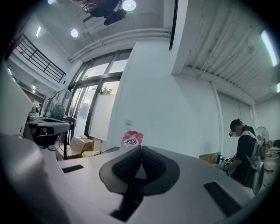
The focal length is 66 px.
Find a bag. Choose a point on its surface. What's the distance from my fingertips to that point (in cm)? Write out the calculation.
Where the fingertips would meet: at (137, 144), depth ≈ 10.7 cm
Bag: at (131, 139), depth ≈ 66.2 cm
Ahead = object depth - fingertip depth = 66.2 - 10.7 = 55.5 cm
Right of the fingertips ≈ -9.6 cm
Down from the fingertips ≈ 21.8 cm
Straight-line distance = √(ahead² + right² + down²) = √(55.5² + (-9.6)² + 21.8²) = 60.4 cm
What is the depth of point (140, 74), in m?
1.462
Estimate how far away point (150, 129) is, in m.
1.117
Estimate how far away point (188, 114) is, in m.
1.105
